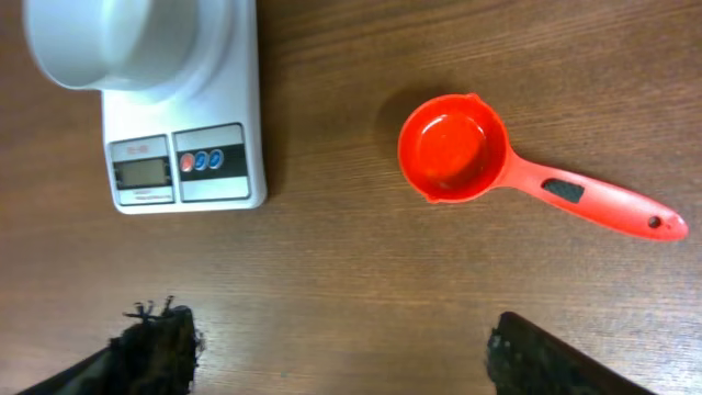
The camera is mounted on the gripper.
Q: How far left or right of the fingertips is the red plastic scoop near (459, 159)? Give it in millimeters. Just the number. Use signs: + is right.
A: 66
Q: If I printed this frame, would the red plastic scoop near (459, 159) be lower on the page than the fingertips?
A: no
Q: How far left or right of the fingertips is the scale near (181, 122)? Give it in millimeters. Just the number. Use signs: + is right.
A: -130
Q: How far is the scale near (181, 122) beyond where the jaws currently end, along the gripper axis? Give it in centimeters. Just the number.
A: 20.1
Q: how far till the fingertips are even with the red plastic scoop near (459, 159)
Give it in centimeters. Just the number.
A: 13.4
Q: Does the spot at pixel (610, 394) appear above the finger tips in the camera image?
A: no
